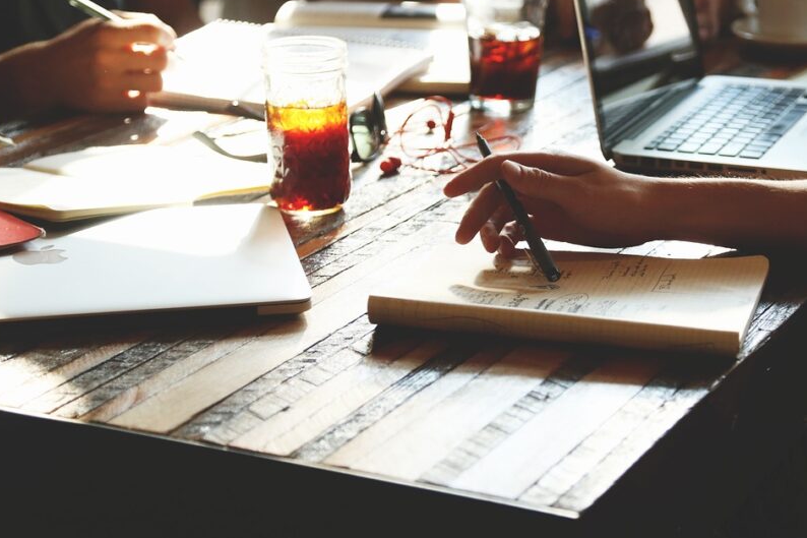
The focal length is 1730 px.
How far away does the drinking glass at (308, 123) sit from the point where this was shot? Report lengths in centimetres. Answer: 119.1
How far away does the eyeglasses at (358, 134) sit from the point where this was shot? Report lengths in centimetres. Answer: 131.6
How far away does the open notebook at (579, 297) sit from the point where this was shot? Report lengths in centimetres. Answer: 101.7
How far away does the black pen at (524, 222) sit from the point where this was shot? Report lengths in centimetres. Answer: 107.5
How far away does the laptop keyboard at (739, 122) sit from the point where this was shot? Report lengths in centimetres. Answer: 138.5
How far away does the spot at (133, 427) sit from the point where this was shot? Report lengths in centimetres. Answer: 91.0
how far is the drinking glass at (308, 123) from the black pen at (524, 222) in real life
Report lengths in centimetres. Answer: 20.2
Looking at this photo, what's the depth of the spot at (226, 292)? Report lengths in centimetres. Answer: 102.6
